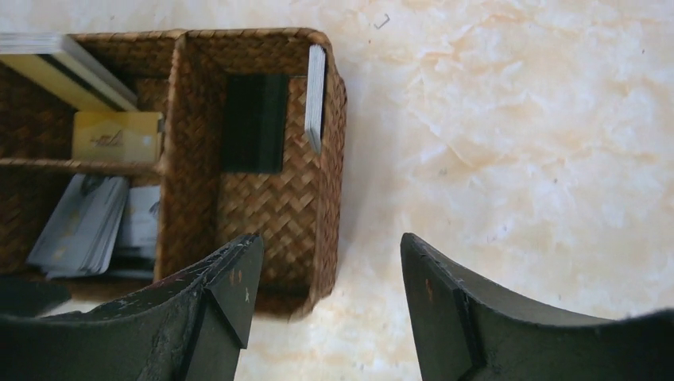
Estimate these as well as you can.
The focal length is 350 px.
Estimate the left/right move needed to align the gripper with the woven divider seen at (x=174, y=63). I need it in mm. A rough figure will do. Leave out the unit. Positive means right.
-106
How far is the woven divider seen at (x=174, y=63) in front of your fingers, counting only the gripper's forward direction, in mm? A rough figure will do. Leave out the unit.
135
